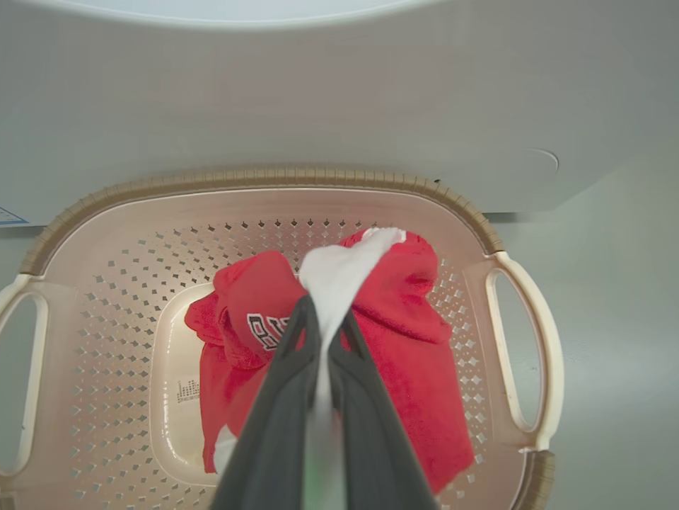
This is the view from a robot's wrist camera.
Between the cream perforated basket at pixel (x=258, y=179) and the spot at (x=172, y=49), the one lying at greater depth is the cream perforated basket at pixel (x=258, y=179).
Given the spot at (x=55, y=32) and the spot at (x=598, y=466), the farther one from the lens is the spot at (x=598, y=466).
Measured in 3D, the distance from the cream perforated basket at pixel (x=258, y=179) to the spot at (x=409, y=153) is 11 cm.
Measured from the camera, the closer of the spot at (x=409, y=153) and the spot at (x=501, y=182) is the spot at (x=409, y=153).
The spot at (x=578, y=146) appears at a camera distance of 24 cm.
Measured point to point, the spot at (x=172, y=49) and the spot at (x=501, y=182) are 26 cm apart.
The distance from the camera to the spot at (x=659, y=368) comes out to 43 cm.
